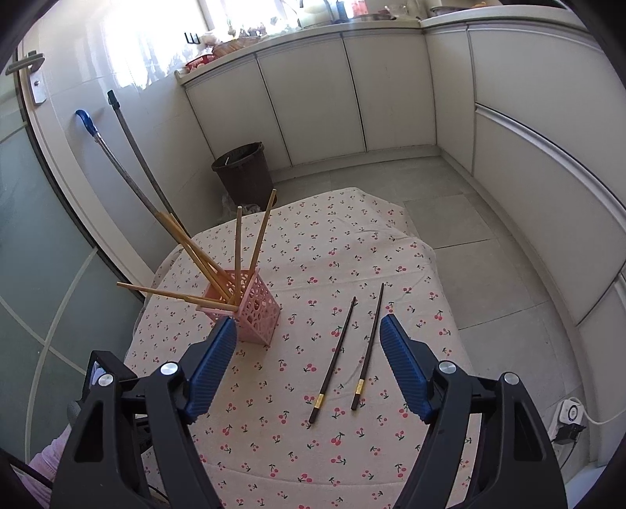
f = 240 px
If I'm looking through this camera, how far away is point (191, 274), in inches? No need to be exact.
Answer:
20
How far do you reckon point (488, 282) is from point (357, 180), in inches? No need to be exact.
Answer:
31
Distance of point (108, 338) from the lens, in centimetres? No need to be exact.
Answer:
38
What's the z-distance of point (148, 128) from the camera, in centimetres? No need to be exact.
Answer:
68
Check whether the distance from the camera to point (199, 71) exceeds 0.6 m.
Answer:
Yes
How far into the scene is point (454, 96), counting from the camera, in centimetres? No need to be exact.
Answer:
70
